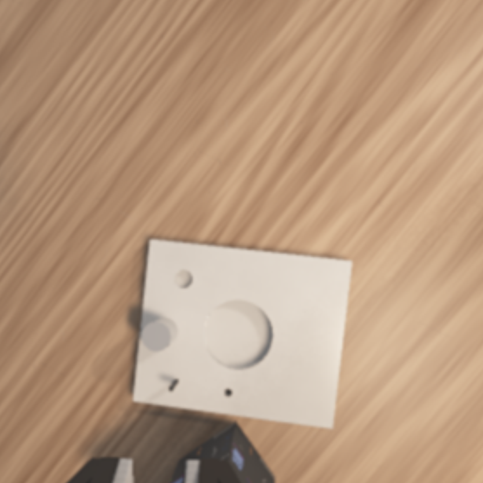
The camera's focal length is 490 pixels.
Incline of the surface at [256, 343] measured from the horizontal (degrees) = 0
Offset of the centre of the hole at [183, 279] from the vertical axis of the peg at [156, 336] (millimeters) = 42
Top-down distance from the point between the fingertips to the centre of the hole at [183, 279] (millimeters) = 49
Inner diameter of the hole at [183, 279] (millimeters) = 14
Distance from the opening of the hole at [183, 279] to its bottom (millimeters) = 7
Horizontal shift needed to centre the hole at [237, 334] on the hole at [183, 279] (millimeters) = 58
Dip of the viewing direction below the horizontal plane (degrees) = 86
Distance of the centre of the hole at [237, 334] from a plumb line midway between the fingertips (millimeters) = 14
